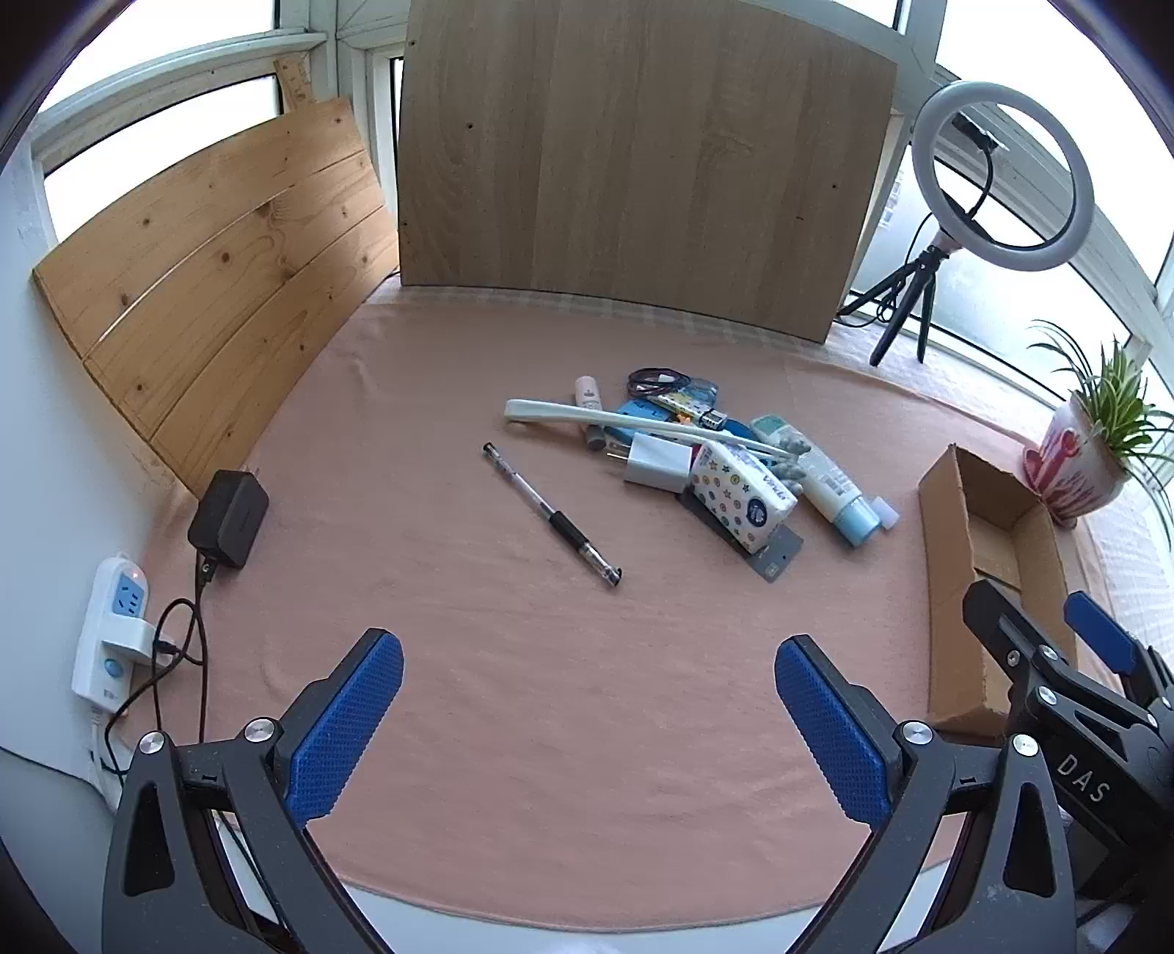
* **closer one (the white plug adapter at (x=657, y=463), the pink cloth at (x=514, y=661)):** The pink cloth.
* **depth reading for the patterned tissue pack at (x=742, y=496):** 30 cm.
* **breadth of the patterned tissue pack at (x=742, y=496):** 8 cm.
* **3D distance between the pink cloth at (x=514, y=661) and the patterned tissue pack at (x=742, y=496):** 18 cm.
